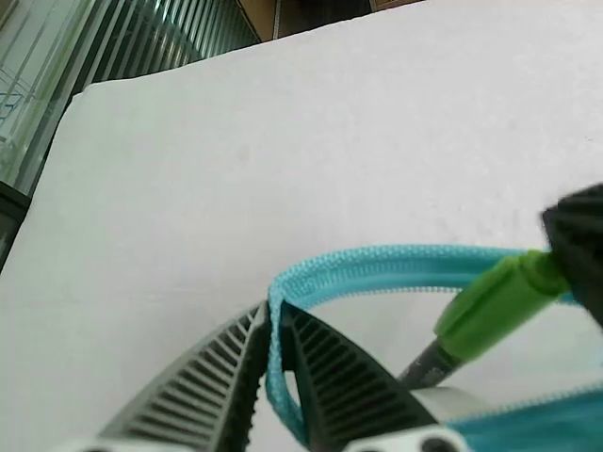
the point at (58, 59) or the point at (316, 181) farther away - the point at (58, 59)
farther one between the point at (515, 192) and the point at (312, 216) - the point at (312, 216)
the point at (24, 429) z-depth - 352 millimetres
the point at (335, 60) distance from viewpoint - 385 millimetres
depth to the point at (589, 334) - 246 millimetres
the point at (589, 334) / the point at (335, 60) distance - 288 millimetres
